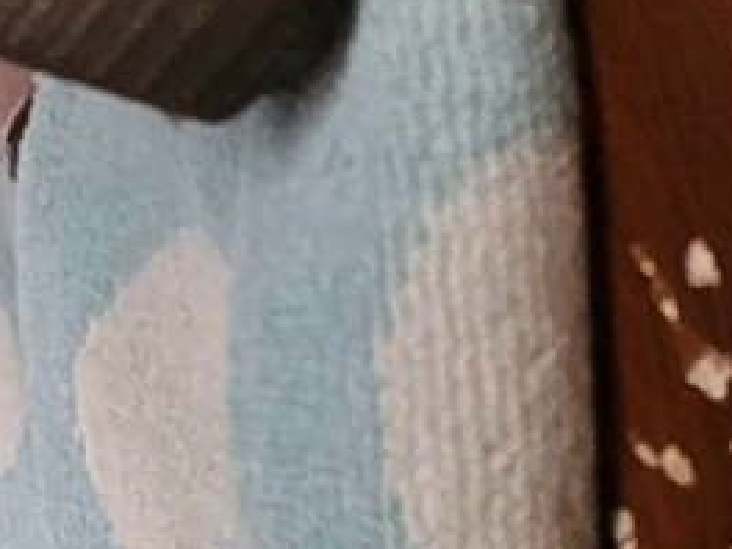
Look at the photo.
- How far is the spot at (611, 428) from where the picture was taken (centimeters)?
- 7.6 centimeters
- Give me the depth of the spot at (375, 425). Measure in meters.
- 0.073 meters
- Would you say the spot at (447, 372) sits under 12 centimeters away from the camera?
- Yes
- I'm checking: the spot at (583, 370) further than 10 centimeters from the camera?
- No
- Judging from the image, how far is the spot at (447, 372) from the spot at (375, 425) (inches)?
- 0.3 inches
